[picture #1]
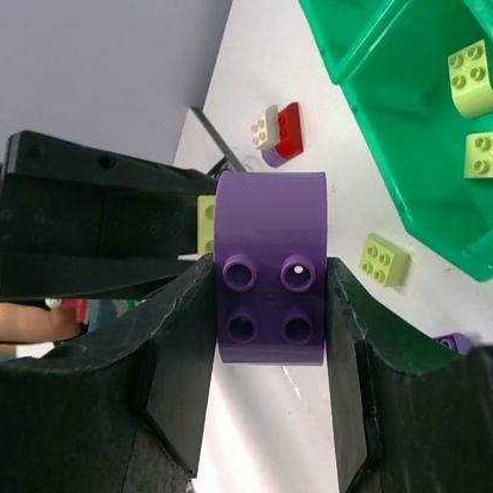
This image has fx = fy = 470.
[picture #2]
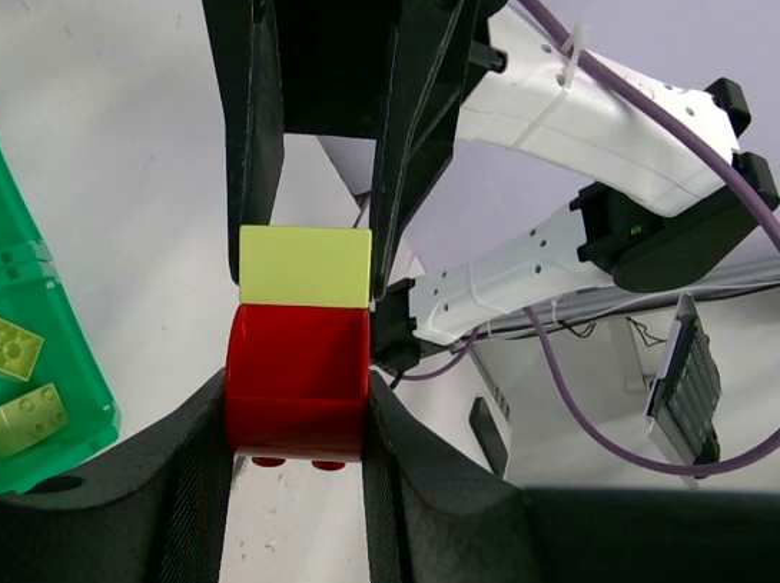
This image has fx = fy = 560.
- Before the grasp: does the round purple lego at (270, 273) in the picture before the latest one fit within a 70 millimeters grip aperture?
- yes
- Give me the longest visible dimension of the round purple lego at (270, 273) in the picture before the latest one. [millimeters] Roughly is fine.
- It's 58 millimeters long.
